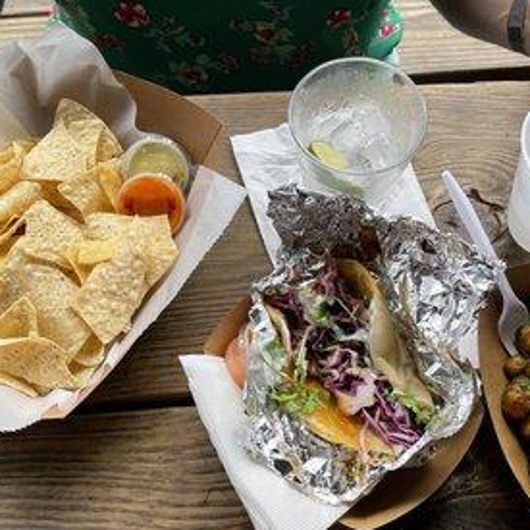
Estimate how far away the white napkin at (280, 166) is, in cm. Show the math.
Endpoints: (250, 206), (413, 167)
Actual size ~ 18.8 cm
Size in pixels = sqrt((413 - 250)**2 + (206 - 167)**2) = 168 px
Focal length ~ 830 px
Depth = focal length * actual size / size in pixels = 830 * 18.8 / 168 = 92.9 cm
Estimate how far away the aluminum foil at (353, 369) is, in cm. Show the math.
Endpoints: (381, 212), (329, 502)
Actual size ~ 27.2 cm
Size in pixels = sqrt((381 - 329)**2 + (502 - 212)**2) = 295 px
Depth = focal length * actual size / size in pixels = 830 * 27.2 / 295 = 76.5 cm
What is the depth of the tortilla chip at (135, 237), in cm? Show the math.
Endpoints: (90, 215), (164, 276)
Actual size ~ 9.6 cm
Size in pixels = sqrt((164 - 90)**2 + (276 - 215)**2) = 96 px
Depth = focal length * actual size / size in pixels = 830 * 9.6 / 96 = 83.0 cm
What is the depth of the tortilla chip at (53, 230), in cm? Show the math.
Endpoints: (49, 202), (33, 259)
Actual size ~ 6.0 cm
Size in pixels = sqrt((49 - 33)**2 + (259 - 202)**2) = 59 px
Depth = focal length * actual size / size in pixels = 830 * 6.0 / 59 = 84.4 cm
